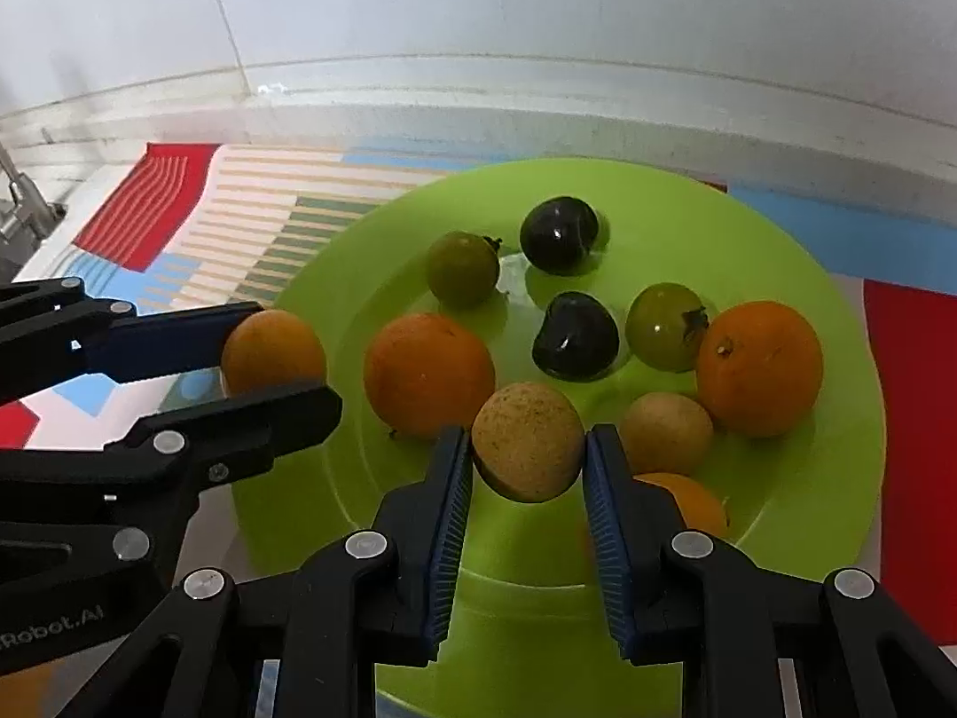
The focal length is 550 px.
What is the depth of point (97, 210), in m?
0.278
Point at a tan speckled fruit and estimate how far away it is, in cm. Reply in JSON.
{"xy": [529, 441], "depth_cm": 10.8}
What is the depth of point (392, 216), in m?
0.225
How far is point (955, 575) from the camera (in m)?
0.119
